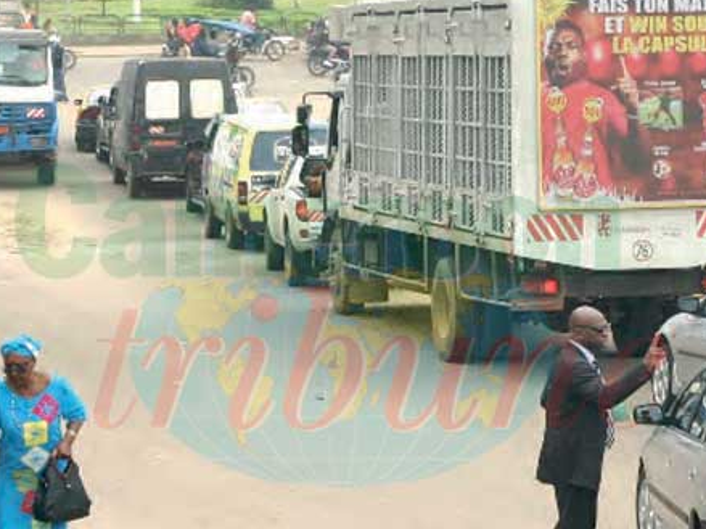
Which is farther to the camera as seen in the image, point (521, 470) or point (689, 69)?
point (689, 69)

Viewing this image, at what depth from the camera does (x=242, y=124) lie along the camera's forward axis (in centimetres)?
2963

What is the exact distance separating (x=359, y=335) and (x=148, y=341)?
6.78 feet

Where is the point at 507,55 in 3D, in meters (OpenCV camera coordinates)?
(1.20, -1.62, 18.67)

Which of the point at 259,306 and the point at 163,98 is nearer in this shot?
the point at 259,306

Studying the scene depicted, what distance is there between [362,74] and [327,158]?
1.78m

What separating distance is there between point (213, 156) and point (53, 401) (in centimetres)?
2087

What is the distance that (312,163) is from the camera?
25.9 m

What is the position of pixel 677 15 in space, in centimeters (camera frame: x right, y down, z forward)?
(253, -194, 1872)

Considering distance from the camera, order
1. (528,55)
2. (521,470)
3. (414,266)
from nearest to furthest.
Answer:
(521,470) < (528,55) < (414,266)

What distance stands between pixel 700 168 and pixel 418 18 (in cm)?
324

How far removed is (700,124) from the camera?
745 inches

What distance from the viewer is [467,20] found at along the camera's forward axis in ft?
64.2

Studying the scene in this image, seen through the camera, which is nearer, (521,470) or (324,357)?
(521,470)

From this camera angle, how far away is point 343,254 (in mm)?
23563

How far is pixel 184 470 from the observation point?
608 inches

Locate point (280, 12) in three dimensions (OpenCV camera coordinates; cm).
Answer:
(-230, -803, 7651)

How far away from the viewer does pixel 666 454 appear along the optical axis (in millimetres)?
11685

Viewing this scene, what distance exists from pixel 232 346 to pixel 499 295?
2970mm

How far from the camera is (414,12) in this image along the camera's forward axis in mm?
21115

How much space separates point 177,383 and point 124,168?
1797cm

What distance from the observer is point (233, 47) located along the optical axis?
55.5 meters

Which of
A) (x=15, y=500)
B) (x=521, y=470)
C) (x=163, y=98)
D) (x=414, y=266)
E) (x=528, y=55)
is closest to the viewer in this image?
(x=15, y=500)
